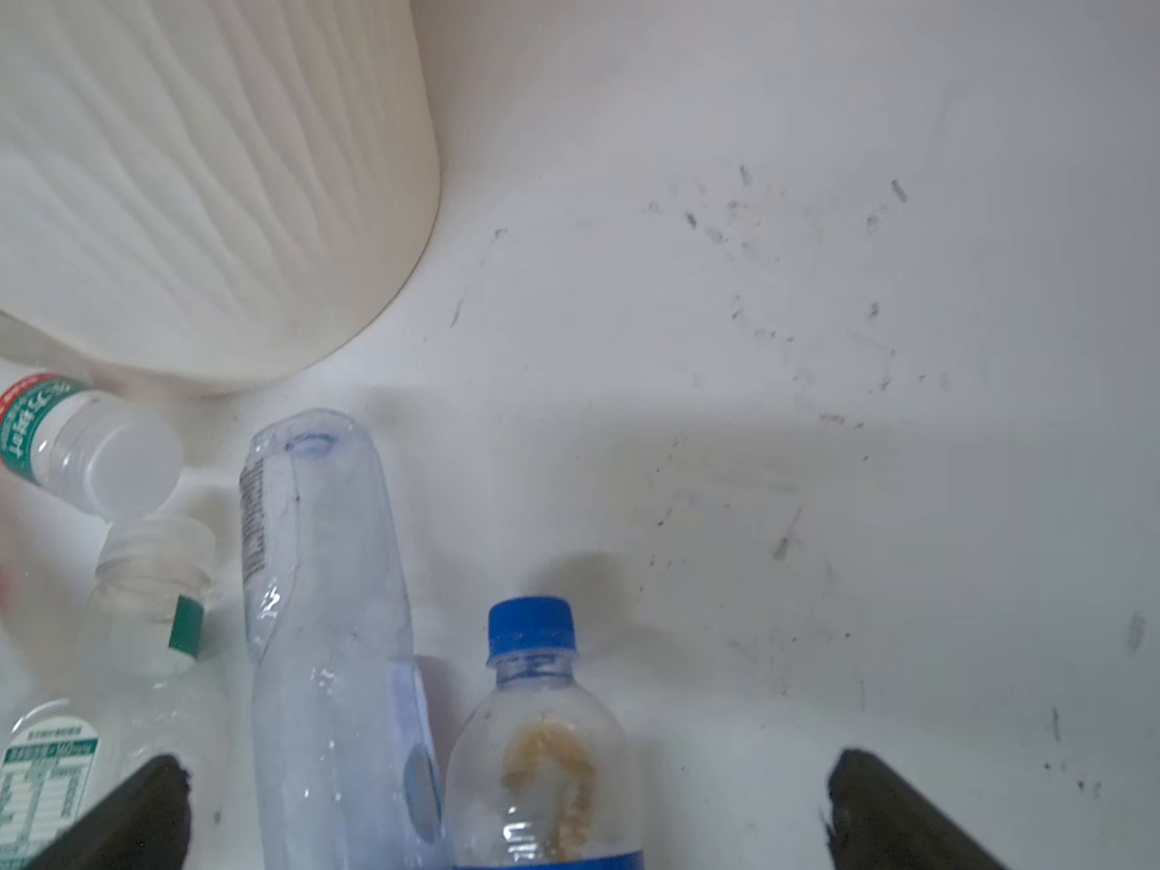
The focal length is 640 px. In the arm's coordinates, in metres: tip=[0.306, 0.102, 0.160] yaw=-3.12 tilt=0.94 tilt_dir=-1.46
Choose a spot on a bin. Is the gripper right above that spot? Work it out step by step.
Bin: pixel (125, 116)
Where the gripper would land: (547, 781)
Offset right in the picture ≈ -0.109 m
Offset up in the picture ≈ 0.157 m
Picture right, in the arm's axes = (cos(yaw), sin(yaw)) = (cos(-3.12), sin(-3.12)) = (-1.000, -0.022)
Picture up, in the arm's axes = (-sin(yaw), cos(yaw)) = (0.022, -1.000)
Move = offset right × picture right + offset up × picture up = -0.109 × (-1.000, -0.022) + 0.157 × (0.022, -1.000) = (0.112, -0.155) m
Target = tip + move = (0.306, 0.102) + (0.112, -0.155) = (0.418, -0.053) m
Distance to move = √(0.112² + (-0.155)²) = 0.191 m
Lined up (within 0.02 m)? 0.191 ≥ 0.02, so no
